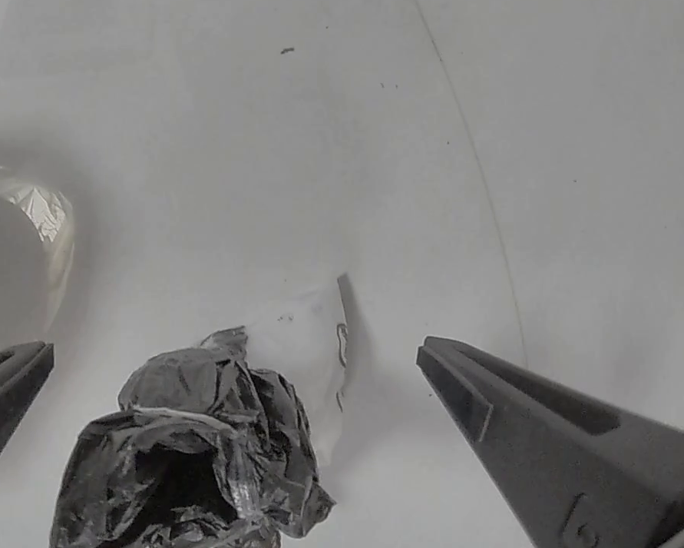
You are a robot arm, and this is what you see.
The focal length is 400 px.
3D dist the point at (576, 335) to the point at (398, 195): 17.6 cm
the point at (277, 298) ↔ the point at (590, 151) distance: 28.5 cm
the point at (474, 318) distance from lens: 28.6 cm
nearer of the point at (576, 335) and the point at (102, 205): the point at (102, 205)
